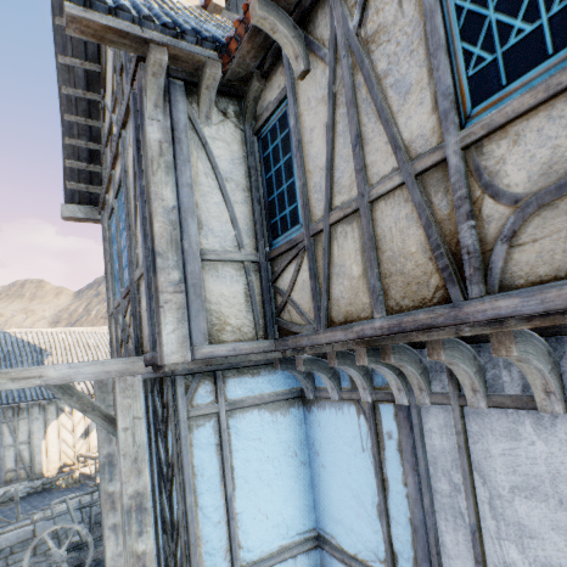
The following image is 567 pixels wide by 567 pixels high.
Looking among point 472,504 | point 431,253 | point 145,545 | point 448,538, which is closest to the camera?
point 431,253

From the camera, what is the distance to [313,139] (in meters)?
3.57

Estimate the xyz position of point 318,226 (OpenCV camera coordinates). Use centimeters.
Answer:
(32, -48, 345)

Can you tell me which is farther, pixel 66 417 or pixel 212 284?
pixel 66 417

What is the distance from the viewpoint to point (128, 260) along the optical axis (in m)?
4.94

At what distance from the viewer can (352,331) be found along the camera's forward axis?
2.99 meters

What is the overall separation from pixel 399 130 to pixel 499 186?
2.91 ft

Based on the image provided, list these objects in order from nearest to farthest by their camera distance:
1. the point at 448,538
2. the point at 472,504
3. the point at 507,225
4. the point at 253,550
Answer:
the point at 507,225
the point at 472,504
the point at 448,538
the point at 253,550

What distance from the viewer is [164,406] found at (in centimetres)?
451

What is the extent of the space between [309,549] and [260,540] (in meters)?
0.67

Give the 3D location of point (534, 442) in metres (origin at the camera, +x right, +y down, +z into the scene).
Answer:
(1.64, 1.04, 2.34)

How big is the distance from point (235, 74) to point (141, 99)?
0.99 m

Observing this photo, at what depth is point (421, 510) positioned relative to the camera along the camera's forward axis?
3090 millimetres

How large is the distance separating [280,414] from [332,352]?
1.50m

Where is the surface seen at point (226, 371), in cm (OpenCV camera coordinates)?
(-64, 103, 447)

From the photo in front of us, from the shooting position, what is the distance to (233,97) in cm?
461

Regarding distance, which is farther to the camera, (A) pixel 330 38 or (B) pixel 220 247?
(B) pixel 220 247

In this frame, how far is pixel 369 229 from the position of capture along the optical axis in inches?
112

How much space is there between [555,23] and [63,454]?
19.2 metres

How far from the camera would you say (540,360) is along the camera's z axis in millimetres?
2137

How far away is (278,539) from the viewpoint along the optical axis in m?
4.30

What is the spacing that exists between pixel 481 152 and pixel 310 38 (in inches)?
85.0
